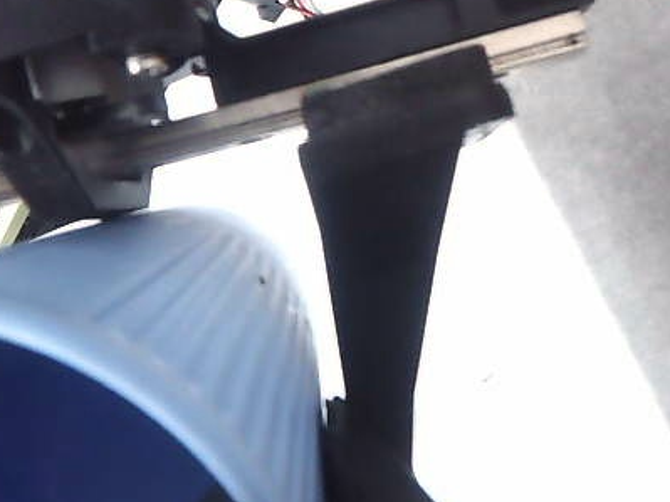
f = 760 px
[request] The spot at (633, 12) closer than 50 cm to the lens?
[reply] yes
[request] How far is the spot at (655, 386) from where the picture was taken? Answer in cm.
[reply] It's 25 cm away.
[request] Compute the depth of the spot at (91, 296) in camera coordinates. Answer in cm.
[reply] That's 8 cm.
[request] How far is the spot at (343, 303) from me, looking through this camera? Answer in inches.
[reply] 4 in from the camera.
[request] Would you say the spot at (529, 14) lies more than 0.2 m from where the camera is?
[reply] no
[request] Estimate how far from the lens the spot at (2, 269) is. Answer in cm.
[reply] 9 cm.
